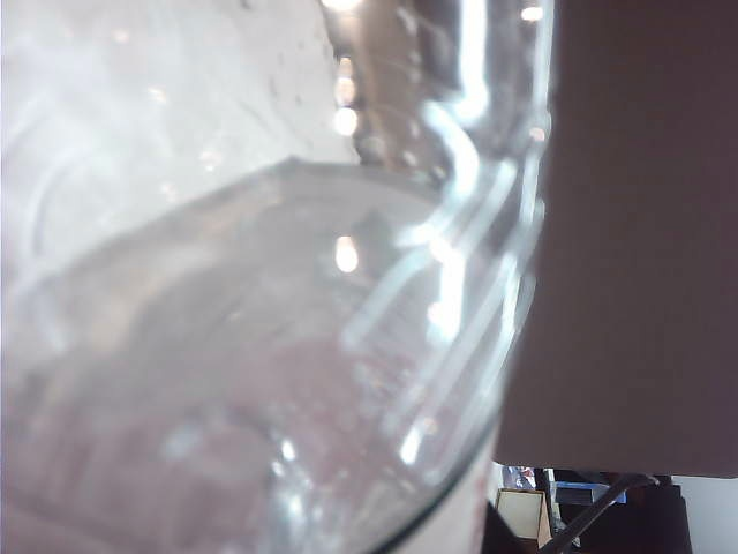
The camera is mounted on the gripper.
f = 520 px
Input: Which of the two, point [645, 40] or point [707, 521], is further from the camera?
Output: point [707, 521]
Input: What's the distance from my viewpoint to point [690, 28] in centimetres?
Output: roughly 43.4 cm
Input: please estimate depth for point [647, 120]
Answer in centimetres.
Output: roughly 47.6 cm
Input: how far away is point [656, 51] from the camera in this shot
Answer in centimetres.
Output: roughly 44.9 cm
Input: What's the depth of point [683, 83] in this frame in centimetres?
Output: roughly 45.4 cm
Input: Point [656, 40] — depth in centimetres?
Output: roughly 44.5 cm
